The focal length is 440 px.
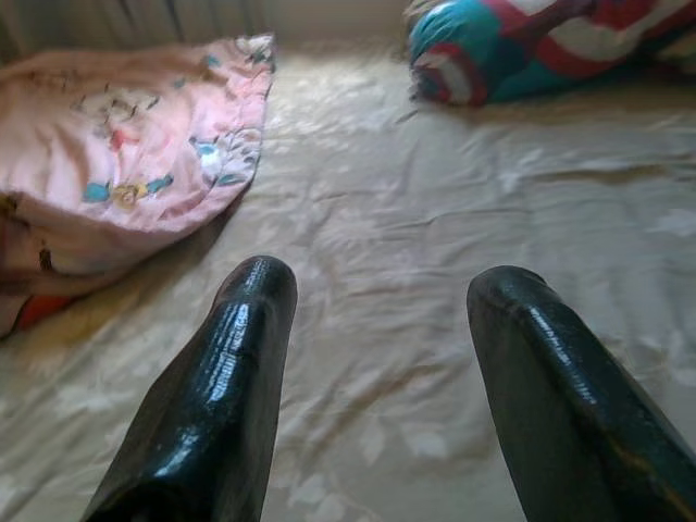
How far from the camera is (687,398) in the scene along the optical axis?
355 millimetres

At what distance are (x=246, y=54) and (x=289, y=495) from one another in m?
0.99

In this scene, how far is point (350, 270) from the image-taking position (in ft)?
1.67

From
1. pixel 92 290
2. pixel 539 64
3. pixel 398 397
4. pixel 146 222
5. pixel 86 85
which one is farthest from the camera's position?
pixel 86 85

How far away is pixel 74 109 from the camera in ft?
2.90

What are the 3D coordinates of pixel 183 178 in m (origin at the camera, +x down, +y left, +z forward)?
(-0.124, 0.247, 0.652)

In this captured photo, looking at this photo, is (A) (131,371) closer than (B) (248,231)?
Yes

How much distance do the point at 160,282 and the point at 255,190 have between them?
0.697 ft

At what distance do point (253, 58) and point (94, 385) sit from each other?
2.842ft

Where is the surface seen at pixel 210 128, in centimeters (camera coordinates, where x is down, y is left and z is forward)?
(-24.1, 25.1, 79.0)

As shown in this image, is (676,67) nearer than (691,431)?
No

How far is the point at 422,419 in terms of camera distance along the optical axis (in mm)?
357

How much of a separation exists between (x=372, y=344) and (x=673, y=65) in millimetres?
849

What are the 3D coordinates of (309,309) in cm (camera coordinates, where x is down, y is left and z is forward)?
(5.0, 4.1, 46.1)

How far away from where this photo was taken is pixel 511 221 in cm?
56.4

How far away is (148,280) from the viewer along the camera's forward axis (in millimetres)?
506

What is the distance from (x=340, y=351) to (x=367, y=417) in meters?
0.07

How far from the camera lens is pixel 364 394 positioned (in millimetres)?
378

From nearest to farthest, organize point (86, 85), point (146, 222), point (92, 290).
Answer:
point (92, 290), point (146, 222), point (86, 85)

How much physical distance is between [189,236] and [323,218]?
6.96 inches

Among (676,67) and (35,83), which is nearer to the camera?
(676,67)

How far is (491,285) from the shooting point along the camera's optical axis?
0.305 ft

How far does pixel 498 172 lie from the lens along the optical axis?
658 mm
